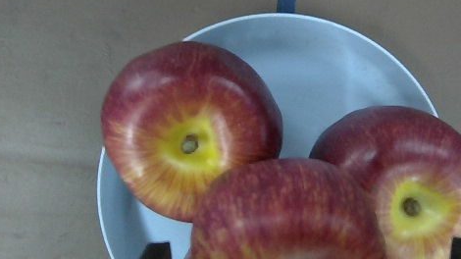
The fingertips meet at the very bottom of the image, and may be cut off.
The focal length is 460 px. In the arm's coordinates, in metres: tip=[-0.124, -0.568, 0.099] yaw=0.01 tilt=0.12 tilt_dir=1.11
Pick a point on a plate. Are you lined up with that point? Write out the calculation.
Plate: pixel (324, 71)
Going straight down, the gripper lands at: (308, 251)
Gap right in the picture ≈ 0.020 m
Gap up in the picture ≈ 0.067 m
Picture right, in the arm's axes = (cos(yaw), sin(yaw)) = (cos(0.01), sin(0.01)) = (1.000, 0.010)
Picture up, in the arm's axes = (-sin(yaw), cos(yaw)) = (-0.010, 1.000)
Move = gap right × picture right + gap up × picture up = 0.020 × (1.000, 0.010) + 0.067 × (-0.010, 1.000) = (0.019, 0.067) m
New position = tip + move = (-0.124, -0.568) + (0.019, 0.067) = (-0.105, -0.501) m
Distance to move = √(0.019² + 0.067²) = 0.070 m
Lined up (within 0.02 m)? 0.070 ≥ 0.02, so no
